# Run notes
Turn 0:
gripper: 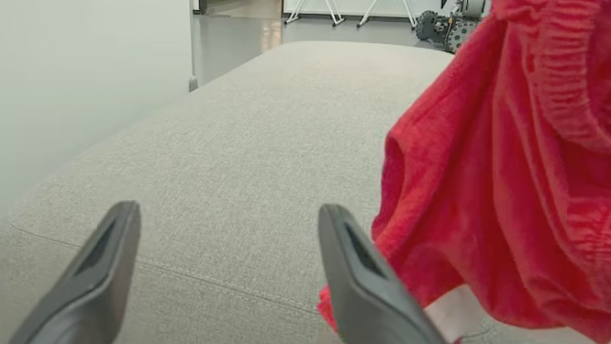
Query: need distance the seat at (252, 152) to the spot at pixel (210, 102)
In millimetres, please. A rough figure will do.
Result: Going straight from the seat at (252, 152) to the spot at pixel (210, 102) covers 201 mm.
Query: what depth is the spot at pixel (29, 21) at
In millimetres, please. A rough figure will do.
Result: Seen from the camera, the spot at pixel (29, 21) lies at a depth of 736 mm.
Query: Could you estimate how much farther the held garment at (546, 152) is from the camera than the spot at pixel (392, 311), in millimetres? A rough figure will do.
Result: With the spot at pixel (392, 311) set to zero depth, the held garment at (546, 152) sits at 94 mm.
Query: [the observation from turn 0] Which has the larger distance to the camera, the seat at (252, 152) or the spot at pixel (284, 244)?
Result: Looking at the seat at (252, 152) and the spot at pixel (284, 244), the one further back is the seat at (252, 152).
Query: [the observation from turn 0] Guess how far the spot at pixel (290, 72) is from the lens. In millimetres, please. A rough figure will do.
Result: The estimated depth of the spot at pixel (290, 72) from the camera is 864 mm.
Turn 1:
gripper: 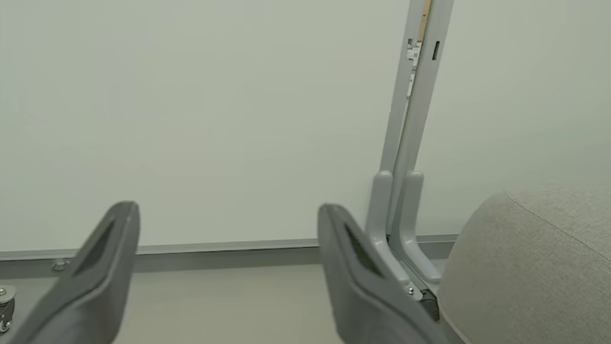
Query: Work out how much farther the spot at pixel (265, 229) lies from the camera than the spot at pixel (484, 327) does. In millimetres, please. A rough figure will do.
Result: The difference in camera distance, the spot at pixel (265, 229) minus the spot at pixel (484, 327), is 275 mm.
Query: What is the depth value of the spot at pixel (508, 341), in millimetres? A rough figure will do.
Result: The camera sees the spot at pixel (508, 341) at a depth of 618 mm.
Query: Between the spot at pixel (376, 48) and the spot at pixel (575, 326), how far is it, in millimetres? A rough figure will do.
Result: The direct distance between the spot at pixel (575, 326) and the spot at pixel (376, 48) works out to 538 mm.
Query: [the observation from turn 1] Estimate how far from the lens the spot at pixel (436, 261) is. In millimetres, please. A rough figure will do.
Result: The estimated depth of the spot at pixel (436, 261) from the camera is 1093 mm.
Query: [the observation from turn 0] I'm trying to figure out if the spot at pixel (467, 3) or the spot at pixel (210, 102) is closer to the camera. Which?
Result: From the camera's viewpoint, the closer of the spot at pixel (467, 3) and the spot at pixel (210, 102) is the spot at pixel (210, 102).
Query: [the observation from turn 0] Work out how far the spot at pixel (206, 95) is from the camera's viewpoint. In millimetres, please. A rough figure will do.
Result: The distance between the lens and the spot at pixel (206, 95) is 730 mm.
